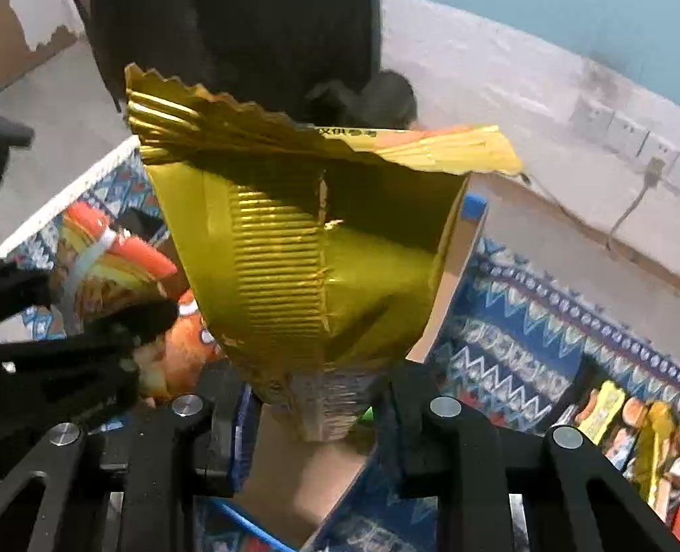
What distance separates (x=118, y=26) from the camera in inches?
22.17

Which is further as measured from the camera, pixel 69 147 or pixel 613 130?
pixel 69 147

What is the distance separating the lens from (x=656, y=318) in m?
0.76

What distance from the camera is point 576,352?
36.1cm

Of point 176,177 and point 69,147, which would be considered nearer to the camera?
point 176,177

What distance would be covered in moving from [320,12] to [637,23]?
62.7 centimetres

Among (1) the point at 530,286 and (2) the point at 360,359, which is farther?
(1) the point at 530,286

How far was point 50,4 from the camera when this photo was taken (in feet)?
4.93

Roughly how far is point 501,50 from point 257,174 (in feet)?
2.89

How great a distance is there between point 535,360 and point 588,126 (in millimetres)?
623

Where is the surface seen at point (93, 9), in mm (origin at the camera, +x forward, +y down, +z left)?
(537, -478, 454)

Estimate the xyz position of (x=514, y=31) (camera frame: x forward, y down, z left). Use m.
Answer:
(0.670, -0.480, -0.364)

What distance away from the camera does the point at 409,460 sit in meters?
0.08

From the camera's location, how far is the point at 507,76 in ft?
2.49

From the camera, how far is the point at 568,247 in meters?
0.88

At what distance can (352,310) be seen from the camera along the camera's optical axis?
6.2 cm

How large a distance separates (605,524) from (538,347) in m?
0.34

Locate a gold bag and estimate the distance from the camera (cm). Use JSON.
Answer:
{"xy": [314, 276], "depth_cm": 5.9}
